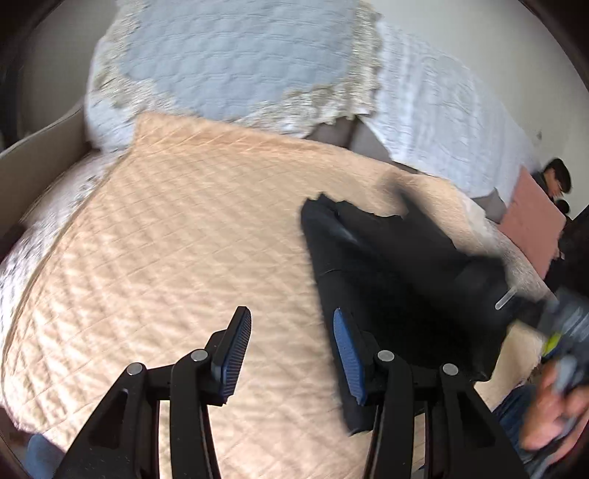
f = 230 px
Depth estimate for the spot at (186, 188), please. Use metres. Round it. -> Around 0.31 metres.
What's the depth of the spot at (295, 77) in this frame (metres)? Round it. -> The spot at (295, 77) sits about 0.39 metres away.
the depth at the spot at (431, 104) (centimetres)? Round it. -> Depth: 46 centimetres.
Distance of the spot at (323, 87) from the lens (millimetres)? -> Roughly 410 millimetres from the viewpoint.
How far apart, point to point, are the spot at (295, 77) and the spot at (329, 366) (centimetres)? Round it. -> It comes to 52 centimetres.
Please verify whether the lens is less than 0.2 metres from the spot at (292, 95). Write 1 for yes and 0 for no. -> 0
